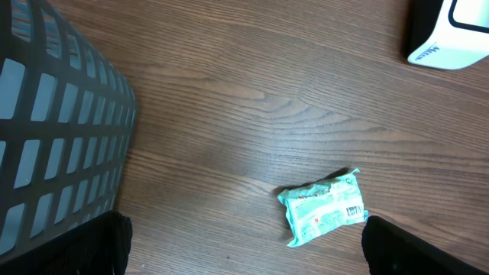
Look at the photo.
Moving straight along its axis, the tool tip reaches the level of the white barcode scanner at <448, 46> after 25.9 centimetres.
To grasp the white barcode scanner at <448, 46>, the jaws have to slide right.
Measured along the approach axis, the fingertips are short of the teal pack at <325, 203> by 19.1 centimetres.
Relative to the gripper, the teal pack at <325, 203> is on the right.
